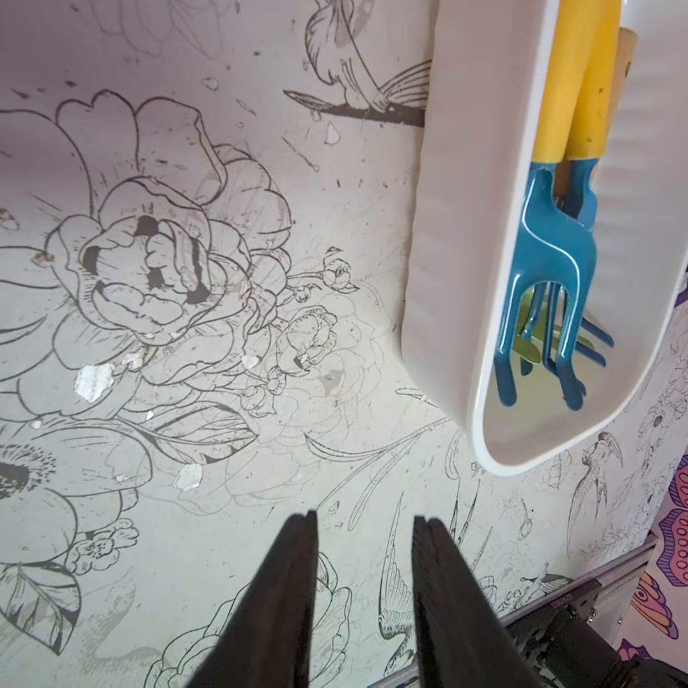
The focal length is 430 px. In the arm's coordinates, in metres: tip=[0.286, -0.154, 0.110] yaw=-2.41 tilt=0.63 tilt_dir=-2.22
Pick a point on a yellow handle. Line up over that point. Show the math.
Yellow handle: pixel (594, 110)
Where the gripper would land: (222, 356)
Error right in the image ≈ 0.175 m
Error up in the image ≈ 0.086 m
Image right, in the arm's axes = (cos(yaw), sin(yaw)) = (cos(-2.41), sin(-2.41)) = (-0.744, -0.668)
Image up, in the arm's axes = (-sin(yaw), cos(yaw)) = (0.668, -0.744)
Move = error right × image right + error up × image up = 0.175 × (-0.744, -0.668) + 0.086 × (0.668, -0.744) = (-0.073, -0.181) m
New position = tip + move = (0.286, -0.154) + (-0.073, -0.181) = (0.213, -0.335) m
Distance to move = √((-0.073)² + (-0.181)²) = 0.195 m
Lined up already (within 0.02 m)? 0.195 ≥ 0.02, so no
